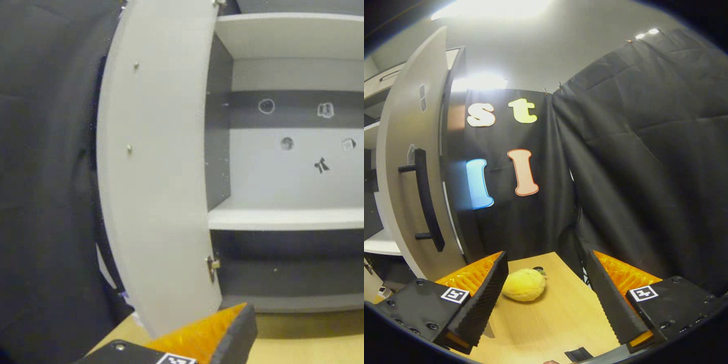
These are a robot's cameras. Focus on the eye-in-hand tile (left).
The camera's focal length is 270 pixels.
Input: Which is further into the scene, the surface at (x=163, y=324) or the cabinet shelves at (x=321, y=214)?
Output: cabinet shelves at (x=321, y=214)
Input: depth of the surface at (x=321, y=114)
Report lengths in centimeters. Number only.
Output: 62.9
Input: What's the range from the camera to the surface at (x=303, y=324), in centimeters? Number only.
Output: 49.6
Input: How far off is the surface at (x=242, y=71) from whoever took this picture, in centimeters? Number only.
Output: 69.4
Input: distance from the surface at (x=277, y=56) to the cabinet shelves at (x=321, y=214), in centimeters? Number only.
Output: 51.9
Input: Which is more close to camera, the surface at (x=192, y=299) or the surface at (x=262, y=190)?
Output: surface at (x=192, y=299)
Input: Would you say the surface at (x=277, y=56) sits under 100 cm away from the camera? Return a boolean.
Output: True
